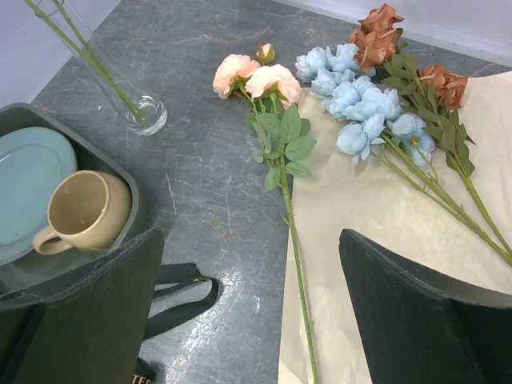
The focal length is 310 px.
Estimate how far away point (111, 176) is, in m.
0.400
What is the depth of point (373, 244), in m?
0.119
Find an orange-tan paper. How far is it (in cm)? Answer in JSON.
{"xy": [370, 202], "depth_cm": 39.7}
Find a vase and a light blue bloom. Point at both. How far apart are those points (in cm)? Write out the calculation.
Vase: at (141, 108), depth ≈ 47.8 cm
Light blue bloom: at (358, 139), depth ≈ 37.6 cm
Gap across the image ≈ 30.6 cm
Depth gap = 47.8 - 37.6 = 10.2 cm
Distance = sqrt(gap across the image^2 + depth gap^2) = sqrt(30.6^2 + 10.2^2) = 32.3 cm
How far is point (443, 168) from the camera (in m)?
0.394
